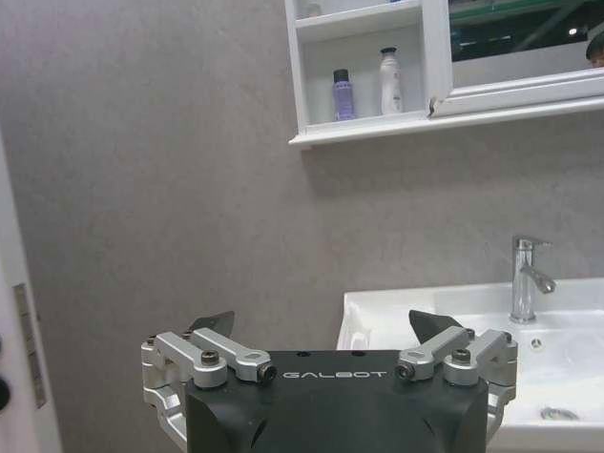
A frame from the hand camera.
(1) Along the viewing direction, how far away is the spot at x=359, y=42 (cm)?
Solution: The spot at x=359, y=42 lies at roughly 83.0cm from the camera.
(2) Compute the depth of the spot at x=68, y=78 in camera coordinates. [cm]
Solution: The estimated depth of the spot at x=68, y=78 from the camera is 94.9cm.
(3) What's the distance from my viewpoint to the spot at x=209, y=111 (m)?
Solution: The estimated depth of the spot at x=209, y=111 from the camera is 0.904m.
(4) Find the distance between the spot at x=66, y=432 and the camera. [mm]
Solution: The spot at x=66, y=432 sits 1067mm from the camera.
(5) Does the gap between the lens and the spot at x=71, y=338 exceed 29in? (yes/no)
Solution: yes
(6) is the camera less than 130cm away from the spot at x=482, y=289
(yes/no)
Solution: yes
